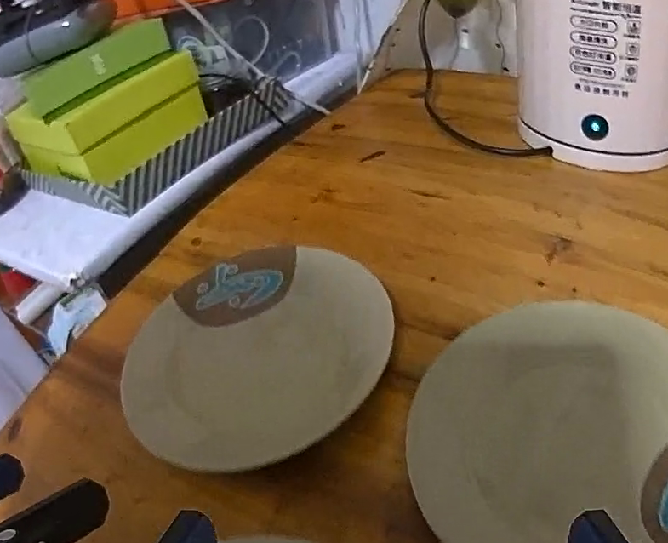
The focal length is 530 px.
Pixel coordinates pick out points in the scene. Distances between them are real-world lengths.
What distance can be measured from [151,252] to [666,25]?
1.545 feet

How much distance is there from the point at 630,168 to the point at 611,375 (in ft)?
0.704

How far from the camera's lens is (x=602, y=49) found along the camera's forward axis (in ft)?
1.000

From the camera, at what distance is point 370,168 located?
413 millimetres

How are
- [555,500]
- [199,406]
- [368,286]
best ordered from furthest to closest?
[368,286]
[199,406]
[555,500]

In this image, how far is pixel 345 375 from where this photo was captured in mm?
240

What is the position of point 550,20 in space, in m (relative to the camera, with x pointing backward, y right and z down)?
(-0.318, 0.144, -0.185)

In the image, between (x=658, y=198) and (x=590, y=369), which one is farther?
(x=658, y=198)

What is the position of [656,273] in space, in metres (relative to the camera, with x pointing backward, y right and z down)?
(-0.268, 0.188, -0.006)

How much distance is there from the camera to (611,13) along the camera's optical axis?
0.934 feet

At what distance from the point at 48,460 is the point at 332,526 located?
0.181 m

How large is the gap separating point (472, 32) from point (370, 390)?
509 mm

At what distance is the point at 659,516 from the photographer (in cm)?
15.6

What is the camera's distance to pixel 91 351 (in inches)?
12.67

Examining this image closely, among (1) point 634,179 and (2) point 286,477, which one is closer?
(2) point 286,477

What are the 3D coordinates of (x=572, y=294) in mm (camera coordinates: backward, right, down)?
(-268, 131, 9)

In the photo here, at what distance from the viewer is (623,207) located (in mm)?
320

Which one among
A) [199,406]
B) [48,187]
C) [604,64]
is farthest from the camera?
[48,187]

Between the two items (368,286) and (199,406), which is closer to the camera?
(199,406)

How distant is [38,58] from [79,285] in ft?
0.820

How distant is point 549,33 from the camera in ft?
1.068

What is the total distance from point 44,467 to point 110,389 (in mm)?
63

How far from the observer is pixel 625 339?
21.8cm
